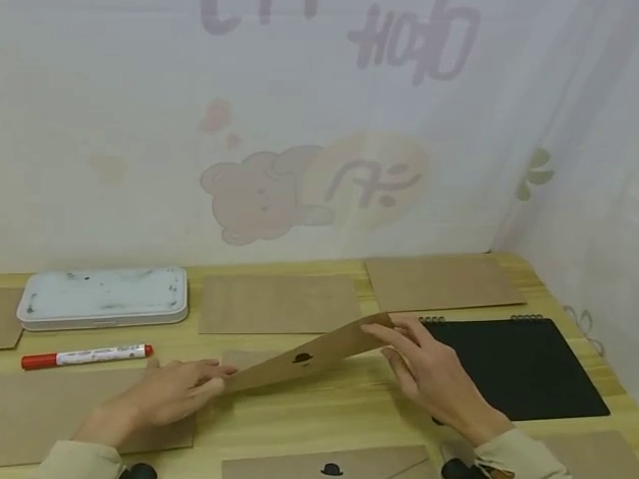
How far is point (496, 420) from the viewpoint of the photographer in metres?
0.47

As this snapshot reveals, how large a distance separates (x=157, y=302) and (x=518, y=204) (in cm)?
54.3

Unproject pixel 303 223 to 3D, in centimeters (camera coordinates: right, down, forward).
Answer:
(-2.5, -2.5, 68.7)

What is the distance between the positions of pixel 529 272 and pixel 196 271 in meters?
0.52

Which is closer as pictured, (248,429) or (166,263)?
(248,429)

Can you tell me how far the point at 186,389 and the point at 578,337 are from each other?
0.54 metres

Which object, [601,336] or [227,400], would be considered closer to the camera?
[227,400]

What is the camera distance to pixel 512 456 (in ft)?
1.42

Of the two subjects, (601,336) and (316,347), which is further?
(601,336)

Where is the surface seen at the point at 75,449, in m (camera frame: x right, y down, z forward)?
(-0.198, 0.188, 0.367)

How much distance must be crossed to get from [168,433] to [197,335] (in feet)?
0.47

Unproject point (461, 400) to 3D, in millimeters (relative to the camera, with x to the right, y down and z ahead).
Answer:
(136, 172, 468)

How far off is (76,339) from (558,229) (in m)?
0.67

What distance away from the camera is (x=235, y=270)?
0.68 meters

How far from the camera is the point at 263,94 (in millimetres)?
518

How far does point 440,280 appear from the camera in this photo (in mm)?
740

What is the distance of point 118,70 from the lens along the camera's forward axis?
0.45 meters

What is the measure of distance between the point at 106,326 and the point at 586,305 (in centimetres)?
64.3

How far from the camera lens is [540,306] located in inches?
28.61

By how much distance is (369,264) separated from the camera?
74.7cm

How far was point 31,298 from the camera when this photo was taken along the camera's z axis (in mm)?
568
